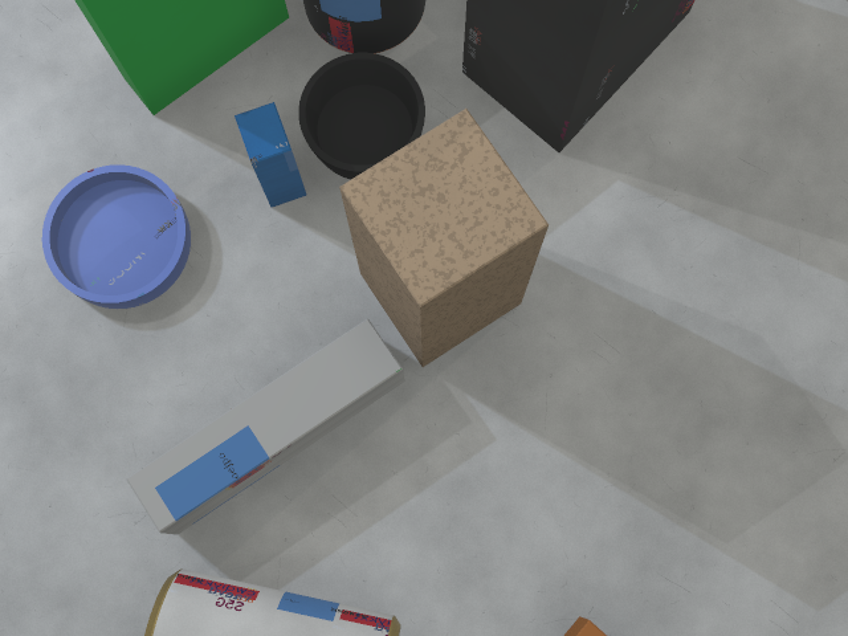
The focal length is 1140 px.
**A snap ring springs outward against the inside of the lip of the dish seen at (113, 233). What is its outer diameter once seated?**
2.9 inches

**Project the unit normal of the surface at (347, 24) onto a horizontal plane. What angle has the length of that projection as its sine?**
90 degrees

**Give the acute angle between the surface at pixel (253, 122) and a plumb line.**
90 degrees

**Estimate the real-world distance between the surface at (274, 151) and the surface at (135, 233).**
4.6 inches

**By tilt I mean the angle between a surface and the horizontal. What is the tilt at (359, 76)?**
80 degrees

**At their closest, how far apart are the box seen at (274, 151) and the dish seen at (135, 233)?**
1.9 inches

